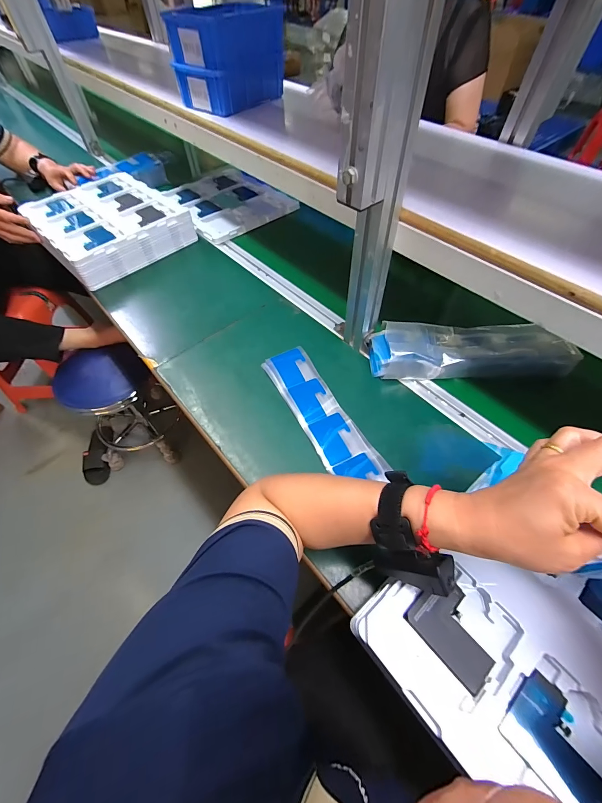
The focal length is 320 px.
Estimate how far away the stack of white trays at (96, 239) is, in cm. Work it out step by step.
Endpoints: (53, 255), (172, 198)
Real span ≈ 31.9 cm
Apparent span = √((172 - 53)² + (255 - 198)²) = 132 px
Depth = focal length × real span / apparent span = 320 × 31.9 / 132 = 77.3 cm
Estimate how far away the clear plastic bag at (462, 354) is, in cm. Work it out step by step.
Endpoints: (369, 350), (580, 352)
Real span ≈ 36.4 cm
Apparent span = √((580 - 369)² + (352 - 350)²) = 211 px
Depth = focal length × real span / apparent span = 320 × 36.4 / 211 = 55.2 cm
